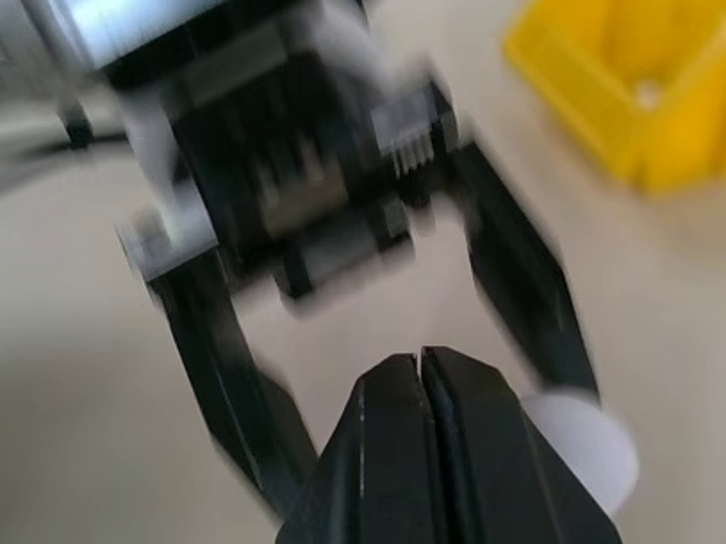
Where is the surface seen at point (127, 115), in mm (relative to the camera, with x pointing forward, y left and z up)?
(147, 48, 32)

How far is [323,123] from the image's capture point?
0.146 m

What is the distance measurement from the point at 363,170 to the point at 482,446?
0.302 feet

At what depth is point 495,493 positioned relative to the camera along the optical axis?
6.3cm

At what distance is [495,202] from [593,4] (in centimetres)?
26.4

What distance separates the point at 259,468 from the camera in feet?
0.423

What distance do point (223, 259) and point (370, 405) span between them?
3.19 inches

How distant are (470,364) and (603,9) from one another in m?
0.340

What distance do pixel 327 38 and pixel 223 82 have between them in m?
0.022

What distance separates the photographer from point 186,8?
0.356 feet

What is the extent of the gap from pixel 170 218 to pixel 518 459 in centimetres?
10.0

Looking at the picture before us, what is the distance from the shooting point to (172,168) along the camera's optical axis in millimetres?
149

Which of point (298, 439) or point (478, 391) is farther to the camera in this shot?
point (298, 439)

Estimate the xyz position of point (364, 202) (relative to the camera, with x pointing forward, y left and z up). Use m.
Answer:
(0.160, 0.000, 0.015)

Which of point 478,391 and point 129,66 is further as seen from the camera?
point 129,66

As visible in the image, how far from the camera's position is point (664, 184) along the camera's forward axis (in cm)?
31.8

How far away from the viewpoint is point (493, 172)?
155mm

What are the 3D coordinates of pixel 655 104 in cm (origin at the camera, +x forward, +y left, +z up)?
(29.0, -12.0, 6.9)

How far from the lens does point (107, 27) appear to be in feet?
0.347

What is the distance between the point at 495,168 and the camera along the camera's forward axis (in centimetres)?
15.5
